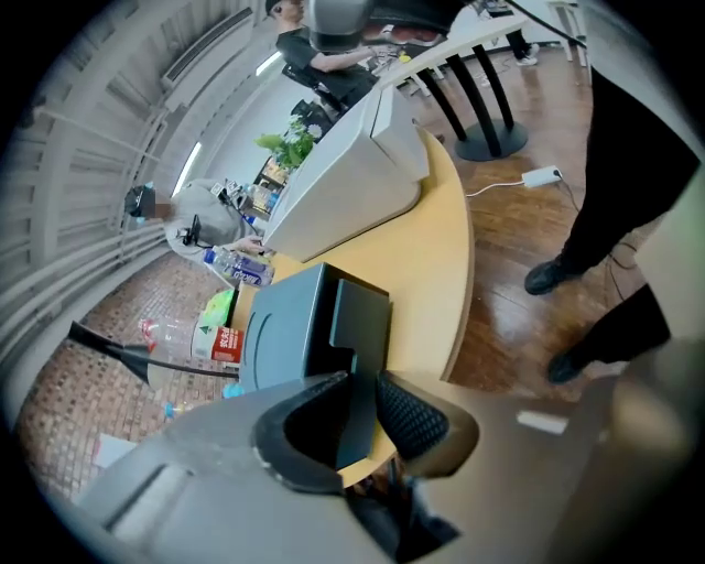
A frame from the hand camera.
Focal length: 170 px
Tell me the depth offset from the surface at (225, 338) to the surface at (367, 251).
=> -0.147 metres.
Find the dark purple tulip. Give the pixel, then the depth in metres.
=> Not in the image.
